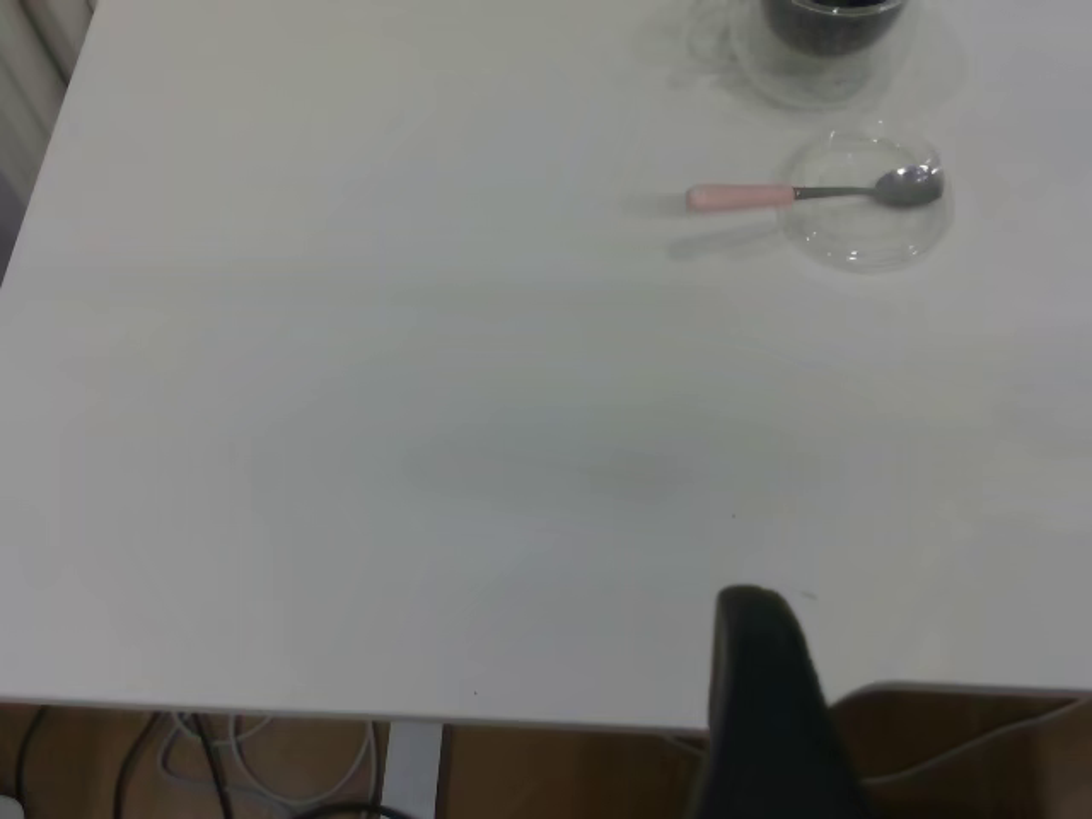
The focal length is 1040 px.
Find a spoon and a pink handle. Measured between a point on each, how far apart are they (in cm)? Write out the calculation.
Spoon: pixel (911, 186), depth ≈ 55.6 cm
Pink handle: pixel (707, 197), depth ≈ 56.3 cm
Offset across the image ≈ 10.7 cm
Depth offset = 56.3 - 55.6 = 0.7 cm
Total distance = √(offset across the image² + depth offset²) = √(10.7² + 0.7²) = 10.7 cm
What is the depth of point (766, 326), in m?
0.531
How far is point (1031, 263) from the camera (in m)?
0.540
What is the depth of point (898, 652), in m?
0.462
